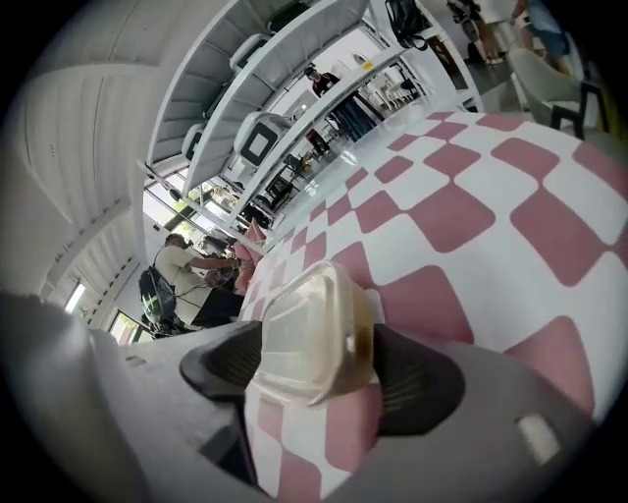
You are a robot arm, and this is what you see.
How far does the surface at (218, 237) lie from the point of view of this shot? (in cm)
Around 476.5 centimeters
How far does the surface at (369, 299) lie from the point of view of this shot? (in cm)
Around 15.9 centimeters
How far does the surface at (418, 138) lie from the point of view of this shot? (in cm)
Around 24.6 centimeters
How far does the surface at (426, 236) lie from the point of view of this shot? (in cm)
Around 14.3 centimeters
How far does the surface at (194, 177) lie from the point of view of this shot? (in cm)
Around 87.3 centimeters
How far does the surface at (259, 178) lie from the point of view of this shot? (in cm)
Around 86.4 centimeters
